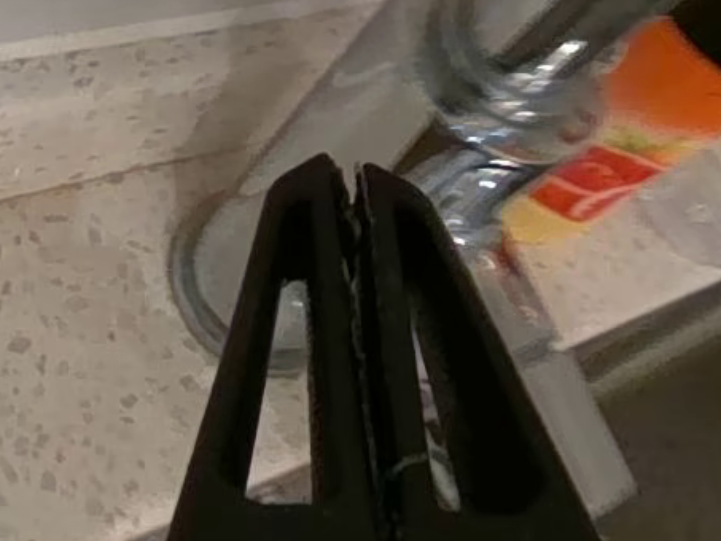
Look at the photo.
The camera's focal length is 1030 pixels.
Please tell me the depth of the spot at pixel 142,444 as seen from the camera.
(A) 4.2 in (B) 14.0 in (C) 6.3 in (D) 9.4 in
(D) 9.4 in
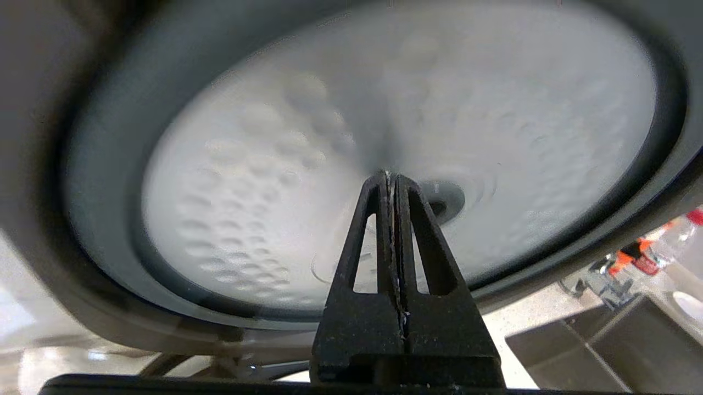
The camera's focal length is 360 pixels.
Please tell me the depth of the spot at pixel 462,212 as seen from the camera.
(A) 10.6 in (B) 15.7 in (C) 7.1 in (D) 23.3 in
(C) 7.1 in
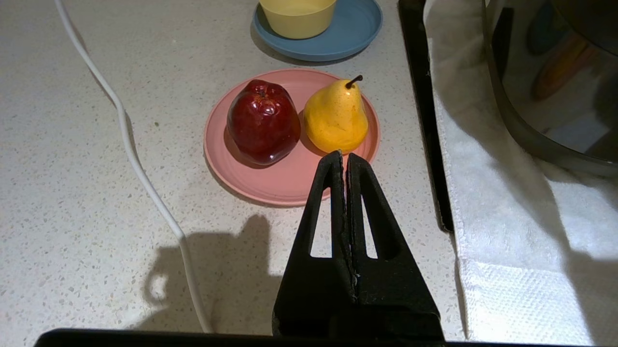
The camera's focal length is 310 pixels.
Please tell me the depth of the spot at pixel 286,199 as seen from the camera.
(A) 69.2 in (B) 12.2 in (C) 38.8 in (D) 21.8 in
(B) 12.2 in
